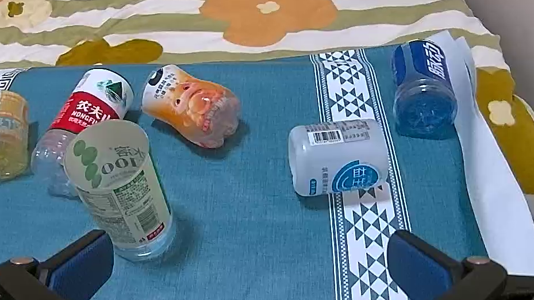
> A point further along the ray from the green-labelled cup located at (120, 182) past the white cup located at (338, 156) lies on which side of the white cup located at (338, 156), left or right?
right
> Which is nearer the right edge of the frame, the orange cup located at (195, 113) or the yellow cup located at (2, 136)?
the orange cup
> Sweeping upward from the bottom border of the picture, would the blue cup located at (425, 93) be reached after the green-labelled cup located at (120, 182)?
yes
> To give the blue cup located at (425, 93) more sideways clearance from the green-labelled cup located at (120, 182), which way should the blue cup located at (425, 93) be slid in the image, left or right?
right
